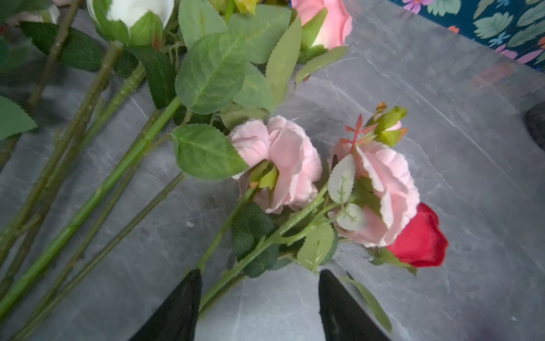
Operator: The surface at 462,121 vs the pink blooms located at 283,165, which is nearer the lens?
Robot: the pink blooms located at 283,165
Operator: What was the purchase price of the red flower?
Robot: Cannot be determined
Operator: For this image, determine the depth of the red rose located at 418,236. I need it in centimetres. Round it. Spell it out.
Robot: fifteen centimetres
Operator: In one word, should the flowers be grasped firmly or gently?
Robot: Gently
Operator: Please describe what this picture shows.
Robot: Pink, white and red flowers with green leaves and long stems lie on a grey surface with faint pale veining, with two dark gripper fingers at the lower edge and a floral-patterned item in the upper right corner.
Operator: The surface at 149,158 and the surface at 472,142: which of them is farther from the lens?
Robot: the surface at 472,142
